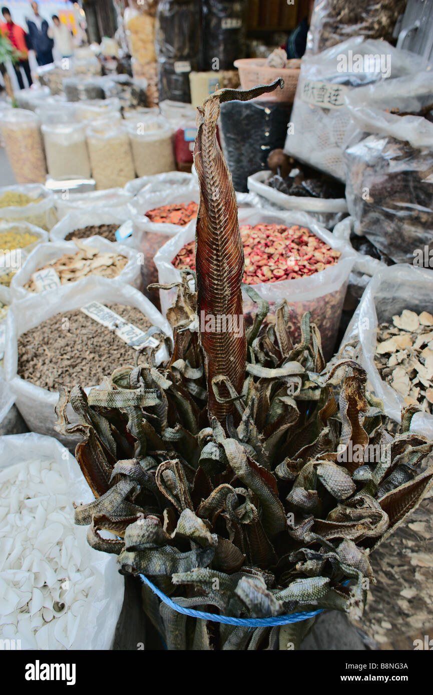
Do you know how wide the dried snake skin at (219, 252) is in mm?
Maybe 67 mm.
